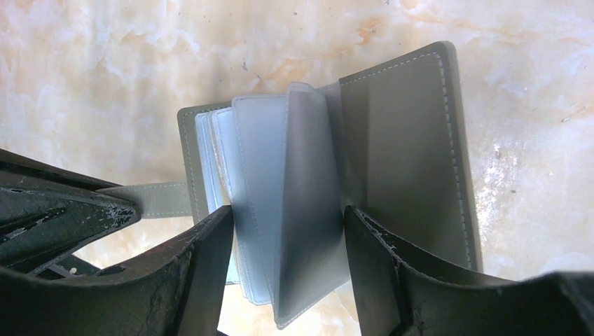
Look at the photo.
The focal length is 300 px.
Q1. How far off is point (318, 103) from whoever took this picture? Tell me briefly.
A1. Point (318, 103) sits about 14.8 cm away.

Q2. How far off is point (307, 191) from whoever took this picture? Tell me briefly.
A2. Estimated at 13.5 cm.

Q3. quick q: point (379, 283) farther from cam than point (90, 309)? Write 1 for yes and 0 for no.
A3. 1

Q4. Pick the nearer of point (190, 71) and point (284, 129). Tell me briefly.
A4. The nearer one is point (284, 129).

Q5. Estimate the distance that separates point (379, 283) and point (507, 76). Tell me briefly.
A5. 11.5 cm

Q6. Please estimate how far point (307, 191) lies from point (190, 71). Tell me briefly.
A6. It's about 11.5 cm.

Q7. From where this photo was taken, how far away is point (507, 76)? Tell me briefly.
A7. Point (507, 76) sits about 13.7 cm away.

